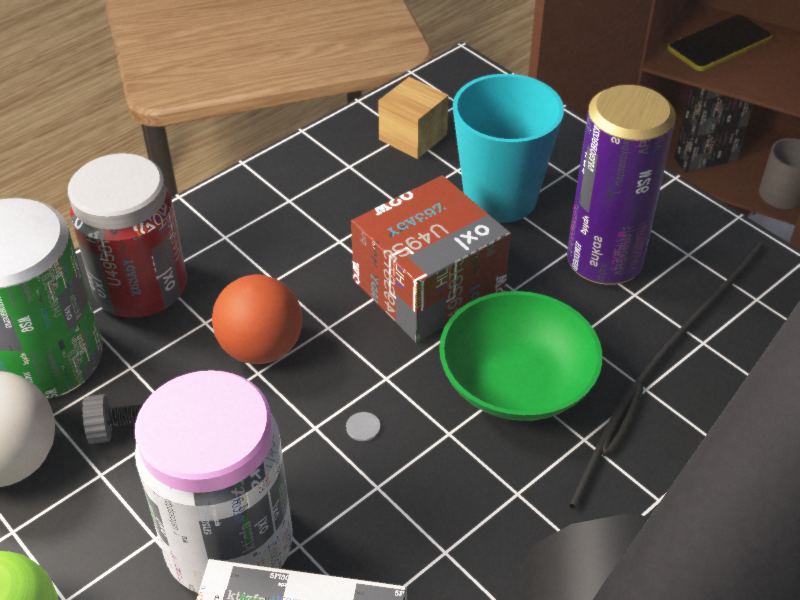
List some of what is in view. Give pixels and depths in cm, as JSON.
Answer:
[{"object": "bolt", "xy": [105, 417], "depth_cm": 67.4}, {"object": "jar", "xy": [213, 474], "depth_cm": 53.3}]

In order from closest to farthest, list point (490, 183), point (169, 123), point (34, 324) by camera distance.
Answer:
point (34, 324)
point (490, 183)
point (169, 123)

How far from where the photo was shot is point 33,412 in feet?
2.088

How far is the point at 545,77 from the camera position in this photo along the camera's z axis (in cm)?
151.2

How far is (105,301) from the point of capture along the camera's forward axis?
0.743 metres

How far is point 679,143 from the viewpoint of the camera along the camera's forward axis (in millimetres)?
1832

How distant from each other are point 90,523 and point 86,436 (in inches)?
2.07

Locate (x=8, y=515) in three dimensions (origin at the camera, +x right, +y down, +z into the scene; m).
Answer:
(-0.226, 0.124, 0.651)

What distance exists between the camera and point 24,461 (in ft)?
2.081

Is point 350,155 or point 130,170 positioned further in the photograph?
point 350,155

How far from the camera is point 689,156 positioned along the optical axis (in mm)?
1812

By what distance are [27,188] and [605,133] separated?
5.428ft

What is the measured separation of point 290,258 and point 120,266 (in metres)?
0.128

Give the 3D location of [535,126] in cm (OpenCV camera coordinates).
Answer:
(9.7, -12.5, 81.2)

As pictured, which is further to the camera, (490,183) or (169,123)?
(169,123)

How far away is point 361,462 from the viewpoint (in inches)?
26.62

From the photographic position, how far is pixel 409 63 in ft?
5.264

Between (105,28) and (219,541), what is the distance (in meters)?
2.111
